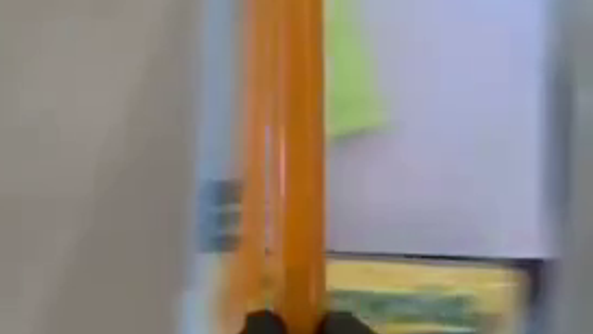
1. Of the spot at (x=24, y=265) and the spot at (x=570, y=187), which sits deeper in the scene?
The spot at (x=570, y=187) sits farther back.
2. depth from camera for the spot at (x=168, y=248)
The depth is 18.6 cm.
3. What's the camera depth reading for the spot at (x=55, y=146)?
I'd say 17.9 cm.
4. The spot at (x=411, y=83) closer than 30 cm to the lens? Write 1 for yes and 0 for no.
1
